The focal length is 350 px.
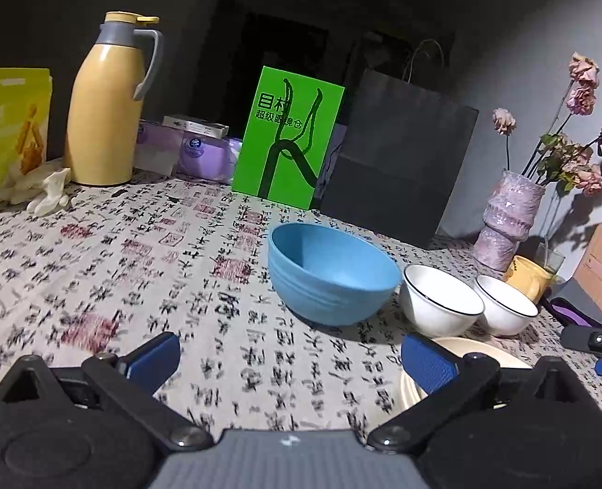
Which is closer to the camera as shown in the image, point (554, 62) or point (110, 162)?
point (110, 162)

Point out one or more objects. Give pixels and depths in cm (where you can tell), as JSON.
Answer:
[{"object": "plate", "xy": [498, 353]}, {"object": "yellow thermos", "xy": [109, 100], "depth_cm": 48.8}, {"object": "green box", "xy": [288, 132], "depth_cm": 69.9}, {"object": "blue bowl", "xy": [333, 278]}, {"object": "white bowls", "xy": [440, 305]}]

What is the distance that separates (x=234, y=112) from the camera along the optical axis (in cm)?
415.2

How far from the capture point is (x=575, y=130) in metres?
0.897

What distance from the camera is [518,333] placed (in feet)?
1.448

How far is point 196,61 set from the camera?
3168 mm

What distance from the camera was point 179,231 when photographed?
484mm

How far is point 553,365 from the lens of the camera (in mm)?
82

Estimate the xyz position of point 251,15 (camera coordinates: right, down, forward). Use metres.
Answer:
(-0.599, -2.869, 3.645)

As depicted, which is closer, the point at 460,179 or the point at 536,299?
the point at 536,299

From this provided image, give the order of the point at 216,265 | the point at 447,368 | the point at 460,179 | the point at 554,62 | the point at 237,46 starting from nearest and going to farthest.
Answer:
1. the point at 447,368
2. the point at 216,265
3. the point at 554,62
4. the point at 460,179
5. the point at 237,46

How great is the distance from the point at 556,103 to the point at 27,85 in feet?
5.299

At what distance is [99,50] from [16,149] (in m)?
0.224

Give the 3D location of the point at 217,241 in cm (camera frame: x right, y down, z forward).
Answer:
(-12.0, -0.4, 49.1)

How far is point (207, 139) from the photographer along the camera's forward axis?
0.715m

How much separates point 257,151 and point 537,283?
2.074ft

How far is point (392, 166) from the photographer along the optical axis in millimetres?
709

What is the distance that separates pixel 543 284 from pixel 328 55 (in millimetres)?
4040
